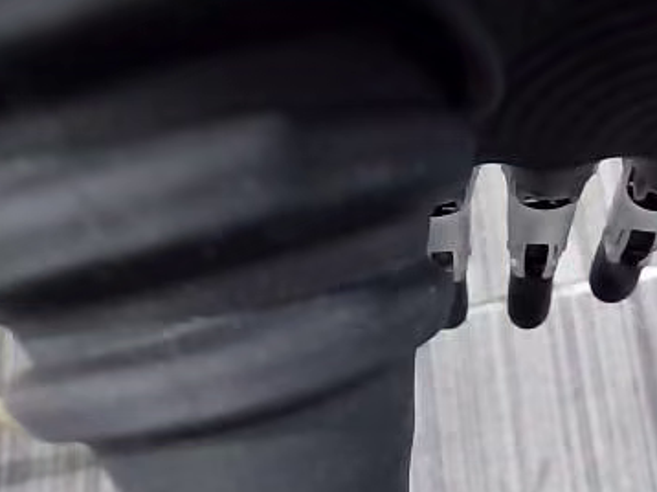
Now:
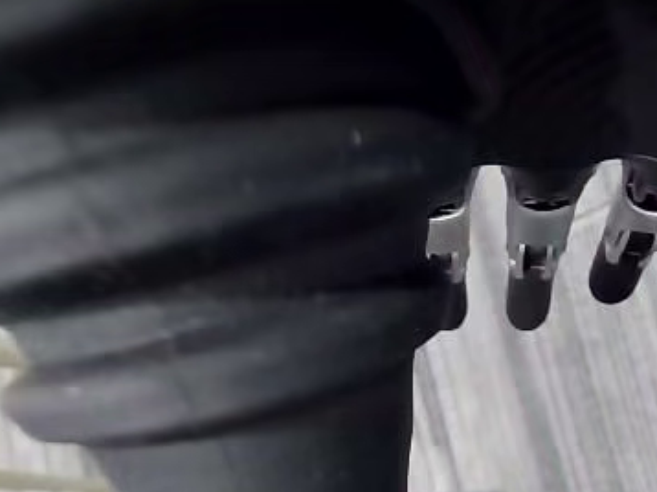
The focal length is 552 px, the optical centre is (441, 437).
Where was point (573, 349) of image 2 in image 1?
[429, 436]
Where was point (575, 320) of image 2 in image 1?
[436, 410]
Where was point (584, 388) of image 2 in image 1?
[433, 478]
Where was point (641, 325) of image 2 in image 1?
[498, 426]
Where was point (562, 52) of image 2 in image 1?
on the gripper
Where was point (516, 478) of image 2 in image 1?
out of view
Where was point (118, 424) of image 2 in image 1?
on the gripper
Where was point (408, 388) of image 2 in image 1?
on the gripper
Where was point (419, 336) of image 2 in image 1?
on the gripper
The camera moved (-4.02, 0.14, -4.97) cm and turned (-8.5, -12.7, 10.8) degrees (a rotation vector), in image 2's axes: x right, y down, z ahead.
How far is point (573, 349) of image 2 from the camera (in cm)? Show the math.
Same point in image 1: (429, 436)
Lens distortion: small
Without the rotation = (429, 436) rotated by (8.5, 12.7, -10.8) degrees = (545, 343)
Parallax in x = 545 - 573 = -28 px
Pixels from centre = 545 - 441 = 104 px
Depth = (focal length * move right - pixels from centre * move ahead) / parallax = (552 * (-4.02) - 104 * (-4.97)) / (-28) = (-2219.04 - (-516.88)) / (-28) = -1702.16 / (-28) = 60.8 cm
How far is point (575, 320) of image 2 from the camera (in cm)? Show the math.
Same point in image 1: (436, 410)
Lens distortion: small
Without the rotation = (436, 410) rotated by (8.5, 12.7, -10.8) degrees = (547, 315)
Parallax in x = 547 - 575 = -28 px
Pixels from centre = 547 - 441 = 106 px
Depth = (focal length * move right - pixels from centre * move ahead) / parallax = (552 * (-4.02) - 106 * (-4.97)) / (-28) = (-2219.04 - (-526.82)) / (-28) = -1692.22 / (-28) = 60.4 cm
